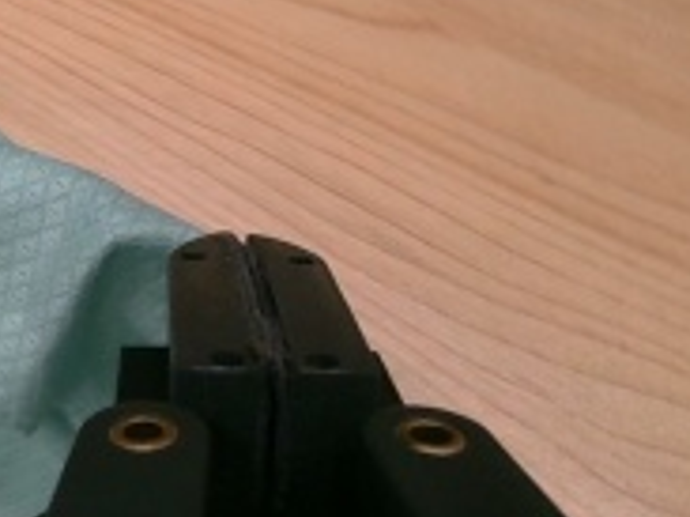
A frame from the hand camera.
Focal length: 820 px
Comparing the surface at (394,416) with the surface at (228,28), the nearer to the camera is the surface at (394,416).
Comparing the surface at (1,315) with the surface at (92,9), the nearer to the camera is the surface at (1,315).
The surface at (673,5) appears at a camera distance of 202 millimeters.
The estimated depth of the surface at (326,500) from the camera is 79 millimeters.
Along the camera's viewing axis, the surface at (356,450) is 76 millimeters out.
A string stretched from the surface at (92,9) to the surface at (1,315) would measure 89 millimeters.
